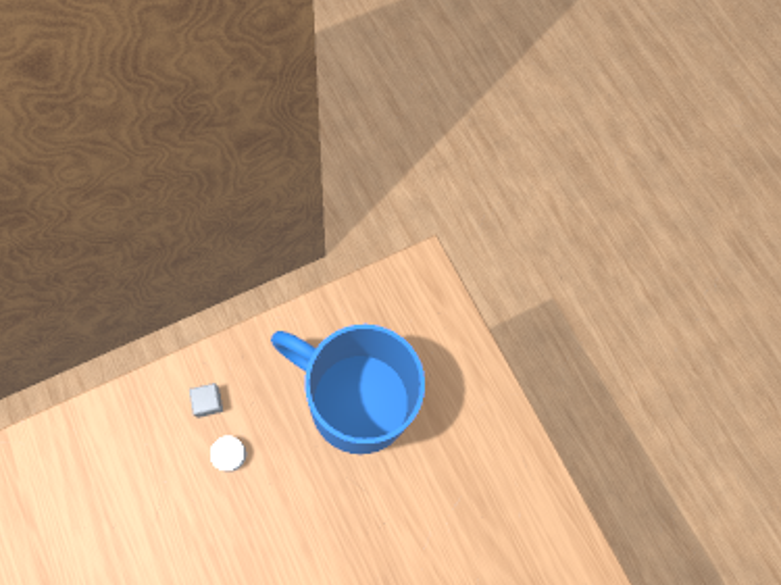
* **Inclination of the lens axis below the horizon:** 72 degrees
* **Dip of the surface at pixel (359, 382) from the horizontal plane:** 0 degrees
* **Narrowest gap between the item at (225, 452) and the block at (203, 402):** 0.02 meters
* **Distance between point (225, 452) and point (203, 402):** 0.04 meters
